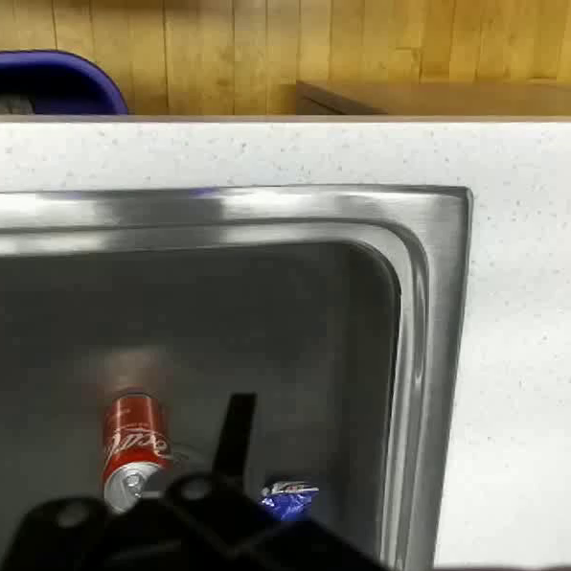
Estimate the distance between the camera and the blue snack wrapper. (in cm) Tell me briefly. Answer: Somewhere near 65.2 cm.
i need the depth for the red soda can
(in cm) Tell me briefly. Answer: Roughly 57.9 cm.
